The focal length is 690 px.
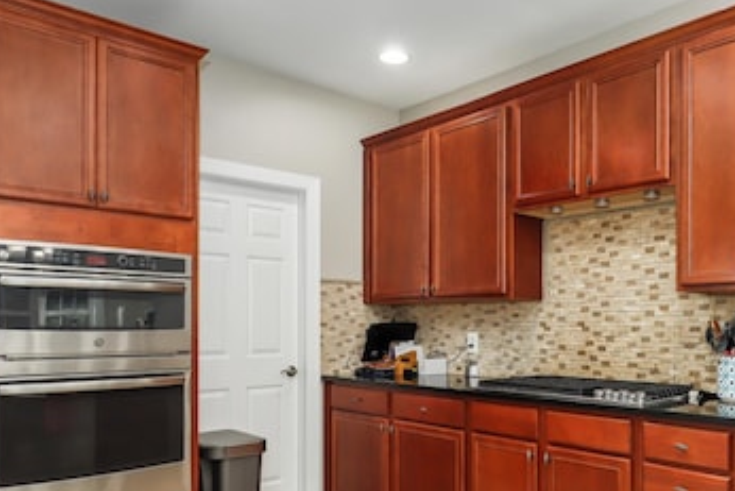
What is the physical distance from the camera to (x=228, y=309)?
411 cm

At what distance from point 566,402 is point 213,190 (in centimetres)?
234

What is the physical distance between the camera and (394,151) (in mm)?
4398

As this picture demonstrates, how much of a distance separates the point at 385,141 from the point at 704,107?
2124 mm

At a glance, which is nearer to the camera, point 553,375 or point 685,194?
point 685,194

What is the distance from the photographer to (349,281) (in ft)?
14.8

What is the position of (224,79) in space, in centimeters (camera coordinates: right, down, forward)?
(-79, -93, 411)

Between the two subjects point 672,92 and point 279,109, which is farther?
point 279,109

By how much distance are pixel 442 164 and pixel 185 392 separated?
6.23 ft

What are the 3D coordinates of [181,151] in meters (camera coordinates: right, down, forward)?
(-0.82, -0.41, 3.28)

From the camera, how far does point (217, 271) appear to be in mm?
4096

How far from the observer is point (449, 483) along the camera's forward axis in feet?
11.1

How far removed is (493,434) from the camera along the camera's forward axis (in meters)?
3.19

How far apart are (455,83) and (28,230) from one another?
8.64 ft

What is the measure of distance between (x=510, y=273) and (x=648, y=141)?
3.36 feet

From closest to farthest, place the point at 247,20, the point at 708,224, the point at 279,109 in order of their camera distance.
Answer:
1. the point at 708,224
2. the point at 247,20
3. the point at 279,109

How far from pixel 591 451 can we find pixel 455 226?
1578mm

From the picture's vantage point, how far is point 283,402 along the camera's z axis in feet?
14.0

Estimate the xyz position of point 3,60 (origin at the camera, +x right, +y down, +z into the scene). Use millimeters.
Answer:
(-1384, -700, 2904)

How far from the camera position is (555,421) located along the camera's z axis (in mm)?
2918

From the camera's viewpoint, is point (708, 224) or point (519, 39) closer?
point (708, 224)

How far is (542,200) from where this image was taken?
3.42 meters

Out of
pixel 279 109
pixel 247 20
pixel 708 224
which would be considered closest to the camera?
pixel 708 224
